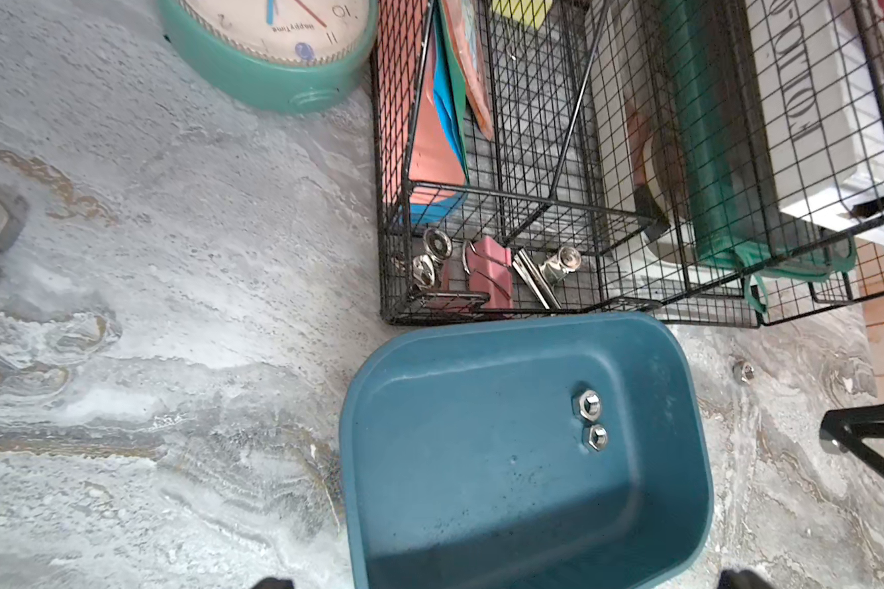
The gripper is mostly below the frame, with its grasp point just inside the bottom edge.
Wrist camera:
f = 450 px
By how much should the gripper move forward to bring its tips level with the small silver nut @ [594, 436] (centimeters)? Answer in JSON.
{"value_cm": 21.0}

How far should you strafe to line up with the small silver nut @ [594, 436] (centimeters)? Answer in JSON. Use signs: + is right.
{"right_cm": 6.8}

